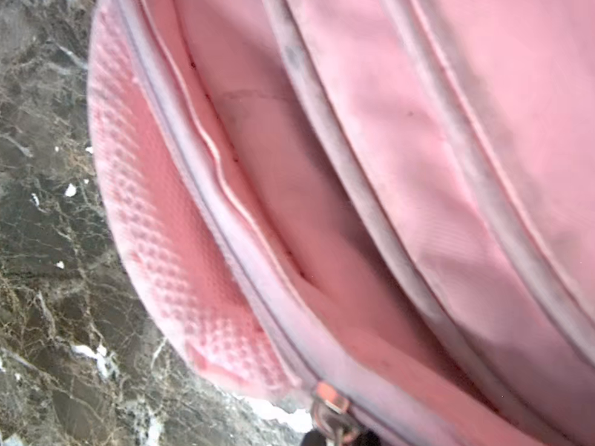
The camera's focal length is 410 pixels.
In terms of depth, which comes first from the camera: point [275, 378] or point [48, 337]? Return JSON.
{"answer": "point [275, 378]"}
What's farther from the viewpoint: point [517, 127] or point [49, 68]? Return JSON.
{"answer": "point [49, 68]"}
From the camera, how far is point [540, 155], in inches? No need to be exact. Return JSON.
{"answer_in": 3}
